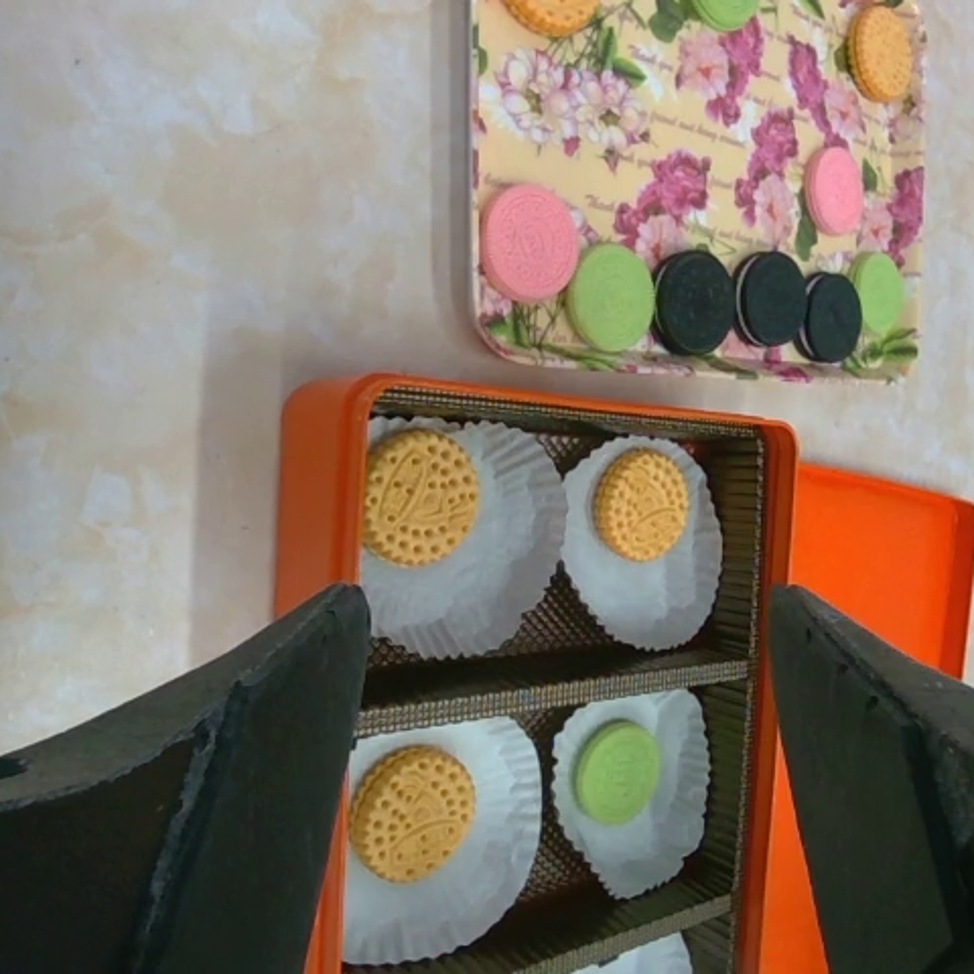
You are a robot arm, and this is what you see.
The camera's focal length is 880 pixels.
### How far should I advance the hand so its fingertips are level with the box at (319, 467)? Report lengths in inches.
3.7

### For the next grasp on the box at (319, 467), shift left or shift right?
left

